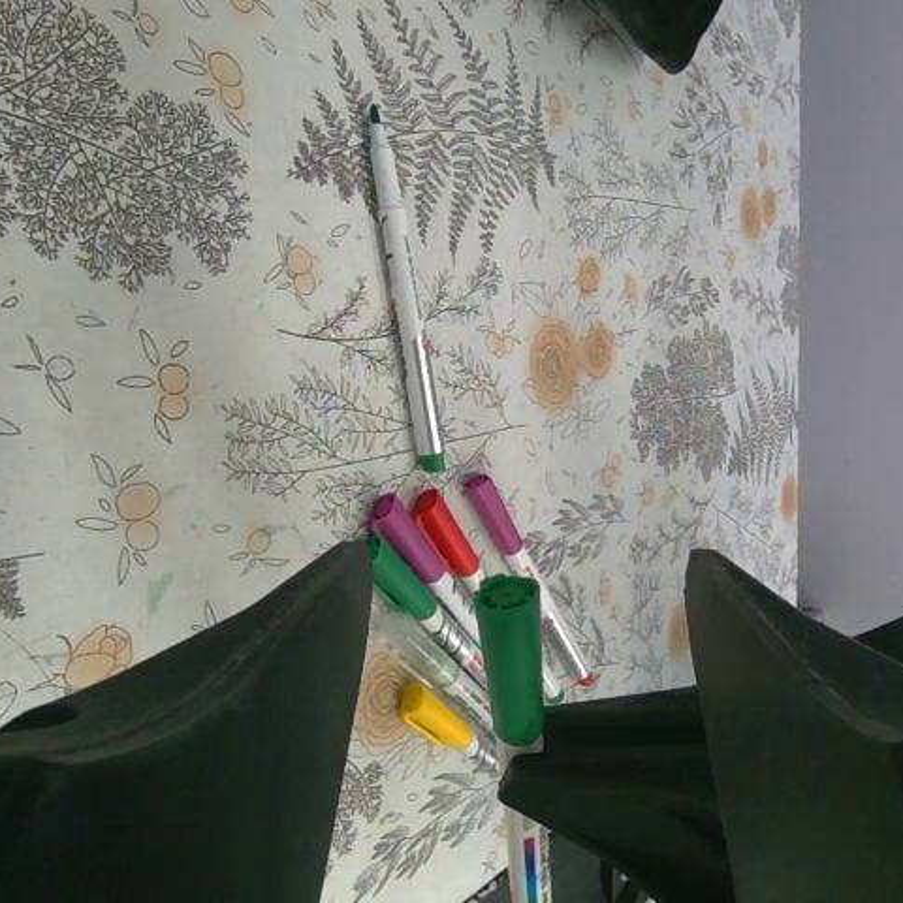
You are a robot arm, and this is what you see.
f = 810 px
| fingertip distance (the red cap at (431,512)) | 16.9cm |
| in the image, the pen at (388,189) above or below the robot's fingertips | Above |
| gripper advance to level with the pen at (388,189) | 17.8cm |
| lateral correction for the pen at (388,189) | Left: 5.4cm |
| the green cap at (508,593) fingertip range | 0.8cm |
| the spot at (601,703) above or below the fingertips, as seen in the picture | Below |
